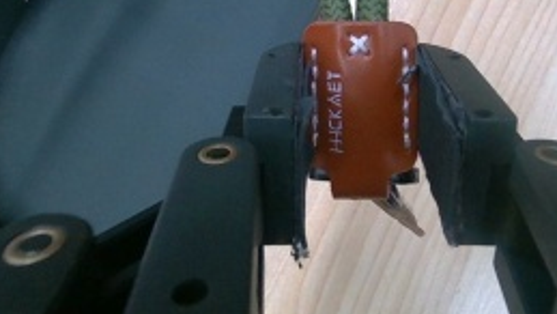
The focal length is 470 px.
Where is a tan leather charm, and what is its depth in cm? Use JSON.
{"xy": [358, 52], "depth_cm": 9.7}
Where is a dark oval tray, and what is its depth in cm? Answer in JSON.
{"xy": [97, 65], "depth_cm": 26.1}
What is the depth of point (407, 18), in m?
0.262
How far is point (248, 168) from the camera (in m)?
0.073
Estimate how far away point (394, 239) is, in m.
0.251
